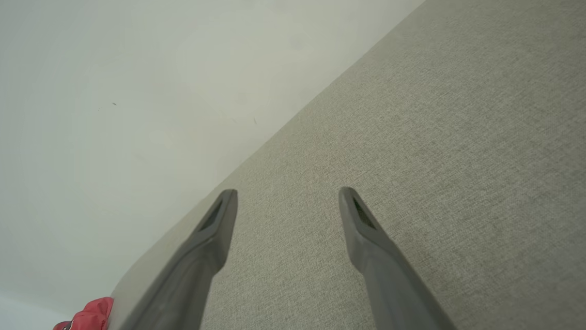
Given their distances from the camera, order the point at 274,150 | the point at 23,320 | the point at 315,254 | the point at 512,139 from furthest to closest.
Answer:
1. the point at 23,320
2. the point at 274,150
3. the point at 315,254
4. the point at 512,139

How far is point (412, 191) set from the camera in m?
0.176

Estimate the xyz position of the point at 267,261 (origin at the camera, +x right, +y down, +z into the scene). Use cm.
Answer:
(-2.3, 9.0, 22.8)

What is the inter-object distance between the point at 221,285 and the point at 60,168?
65.9 centimetres

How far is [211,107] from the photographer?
591 mm

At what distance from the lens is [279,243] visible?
9.15 inches

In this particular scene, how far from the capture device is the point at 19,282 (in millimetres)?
828

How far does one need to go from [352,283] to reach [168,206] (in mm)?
677

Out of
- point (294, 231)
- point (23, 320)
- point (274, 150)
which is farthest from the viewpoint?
point (23, 320)

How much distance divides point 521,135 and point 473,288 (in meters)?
0.098

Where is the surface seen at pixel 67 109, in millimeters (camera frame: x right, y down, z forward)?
(-507, -125, 571)

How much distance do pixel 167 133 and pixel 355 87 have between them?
1.548 feet

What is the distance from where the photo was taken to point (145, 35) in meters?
0.516

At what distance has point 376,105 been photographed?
269 millimetres

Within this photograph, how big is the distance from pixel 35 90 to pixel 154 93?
0.260m

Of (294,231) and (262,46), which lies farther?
(262,46)

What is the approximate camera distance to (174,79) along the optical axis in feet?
1.834

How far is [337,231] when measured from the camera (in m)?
0.196

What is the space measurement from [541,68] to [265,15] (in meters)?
0.468

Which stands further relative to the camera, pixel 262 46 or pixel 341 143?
pixel 262 46

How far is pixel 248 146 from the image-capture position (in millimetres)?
642

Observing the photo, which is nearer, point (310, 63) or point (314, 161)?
point (314, 161)

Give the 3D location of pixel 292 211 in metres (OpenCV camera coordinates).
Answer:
(0.000, 0.046, 0.249)
